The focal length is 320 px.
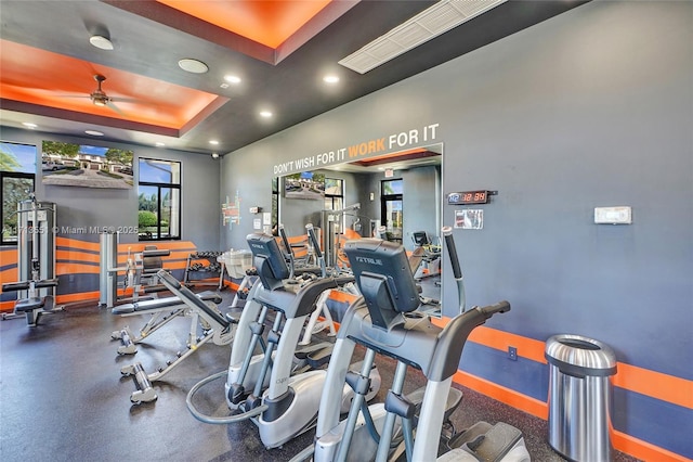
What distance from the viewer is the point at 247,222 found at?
6.34 metres

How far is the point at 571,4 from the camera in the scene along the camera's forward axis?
7.17 feet

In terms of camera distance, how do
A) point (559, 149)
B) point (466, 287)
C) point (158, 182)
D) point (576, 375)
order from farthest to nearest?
point (158, 182), point (466, 287), point (559, 149), point (576, 375)

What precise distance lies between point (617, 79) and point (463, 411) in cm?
259

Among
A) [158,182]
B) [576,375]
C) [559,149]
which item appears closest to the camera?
[576,375]

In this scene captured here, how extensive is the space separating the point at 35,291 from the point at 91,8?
4607 mm

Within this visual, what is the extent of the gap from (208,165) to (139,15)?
516cm

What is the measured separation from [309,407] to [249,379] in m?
0.61

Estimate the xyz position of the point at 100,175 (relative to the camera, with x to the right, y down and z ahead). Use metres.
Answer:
(-4.58, -1.04, 5.89)

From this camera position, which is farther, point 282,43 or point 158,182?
point 158,182

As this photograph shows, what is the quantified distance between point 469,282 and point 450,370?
171 cm

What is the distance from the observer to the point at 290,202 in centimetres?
536

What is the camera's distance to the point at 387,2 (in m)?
2.10

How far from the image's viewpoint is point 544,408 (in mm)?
2406

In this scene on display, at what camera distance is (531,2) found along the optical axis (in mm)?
2154

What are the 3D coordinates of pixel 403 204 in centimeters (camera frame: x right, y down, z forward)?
(68, -32, 382)

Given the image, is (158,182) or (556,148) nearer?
(556,148)

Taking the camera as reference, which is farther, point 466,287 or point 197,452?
point 466,287

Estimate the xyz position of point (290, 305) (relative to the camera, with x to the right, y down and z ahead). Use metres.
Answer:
(-0.37, 0.50, 2.13)

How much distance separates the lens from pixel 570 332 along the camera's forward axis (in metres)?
2.28

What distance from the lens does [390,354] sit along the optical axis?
1.46m

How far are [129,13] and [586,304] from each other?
3.86 m

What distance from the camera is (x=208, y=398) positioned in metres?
2.63
